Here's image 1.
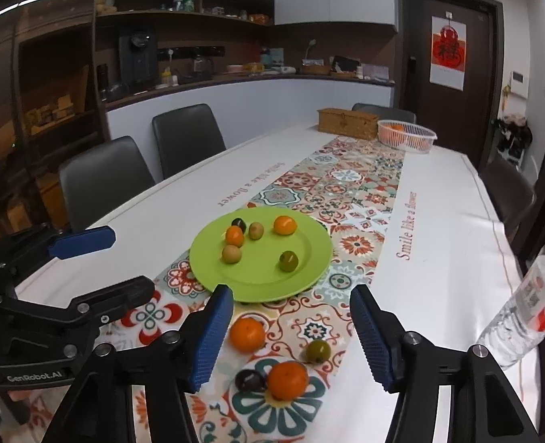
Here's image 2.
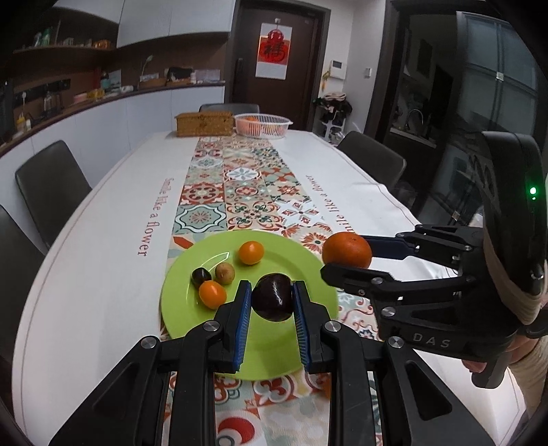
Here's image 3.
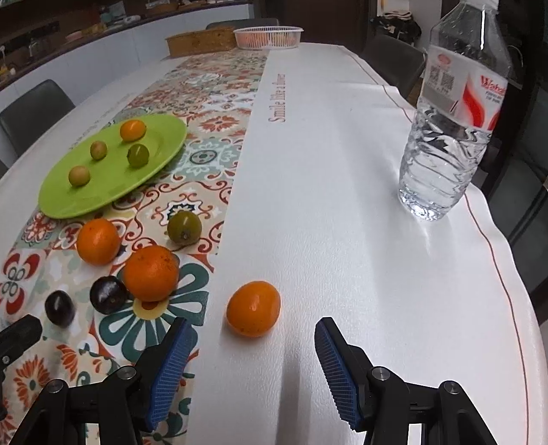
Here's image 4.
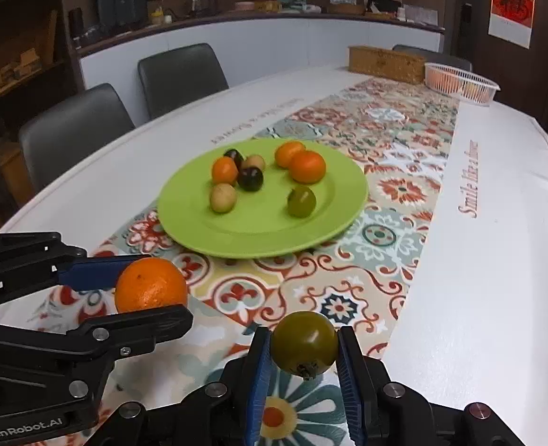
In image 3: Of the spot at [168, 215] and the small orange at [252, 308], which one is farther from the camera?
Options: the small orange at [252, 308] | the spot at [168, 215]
the spot at [168, 215]

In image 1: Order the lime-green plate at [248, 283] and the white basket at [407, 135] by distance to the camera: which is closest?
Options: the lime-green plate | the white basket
the lime-green plate

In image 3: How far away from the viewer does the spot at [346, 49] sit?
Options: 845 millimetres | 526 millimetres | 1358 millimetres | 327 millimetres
845 millimetres

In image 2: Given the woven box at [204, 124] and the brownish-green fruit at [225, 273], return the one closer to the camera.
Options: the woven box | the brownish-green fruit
the brownish-green fruit

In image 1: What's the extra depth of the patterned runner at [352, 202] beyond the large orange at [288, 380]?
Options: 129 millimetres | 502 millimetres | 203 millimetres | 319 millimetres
319 millimetres

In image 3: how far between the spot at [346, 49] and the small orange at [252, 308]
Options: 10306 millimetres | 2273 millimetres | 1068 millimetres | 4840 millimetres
1068 millimetres

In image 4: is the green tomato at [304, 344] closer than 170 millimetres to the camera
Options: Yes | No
Yes

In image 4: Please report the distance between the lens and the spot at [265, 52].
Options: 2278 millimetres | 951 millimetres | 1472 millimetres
1472 millimetres

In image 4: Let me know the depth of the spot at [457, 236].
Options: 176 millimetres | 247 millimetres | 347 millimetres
247 millimetres

